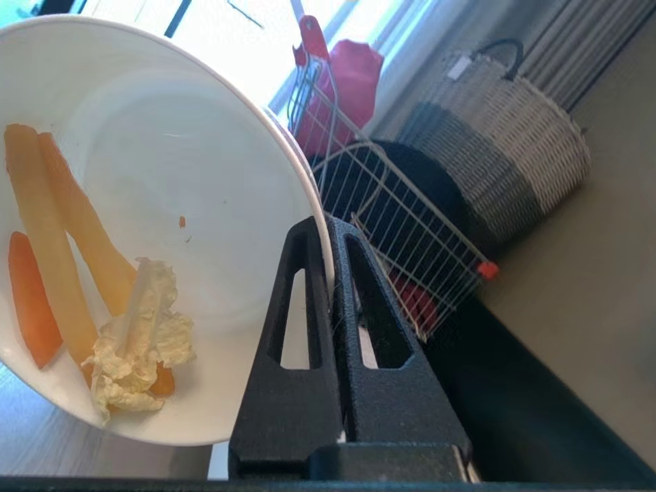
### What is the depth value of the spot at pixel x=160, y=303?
Estimated at 15.8cm.

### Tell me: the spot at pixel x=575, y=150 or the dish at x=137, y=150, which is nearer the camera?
That would be the dish at x=137, y=150.

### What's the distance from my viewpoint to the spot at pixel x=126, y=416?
Roughly 15.4cm.

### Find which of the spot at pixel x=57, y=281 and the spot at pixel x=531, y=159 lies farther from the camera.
Probably the spot at pixel x=531, y=159.

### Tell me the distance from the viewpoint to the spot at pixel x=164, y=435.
About 15.2cm from the camera.

